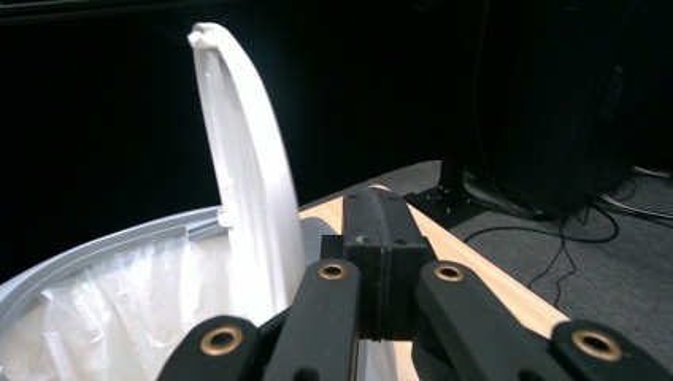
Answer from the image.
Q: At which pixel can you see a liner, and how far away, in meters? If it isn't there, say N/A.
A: (x=149, y=292), 0.2 metres
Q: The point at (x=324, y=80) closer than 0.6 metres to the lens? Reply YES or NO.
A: NO
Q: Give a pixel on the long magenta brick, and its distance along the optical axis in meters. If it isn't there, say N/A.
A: N/A
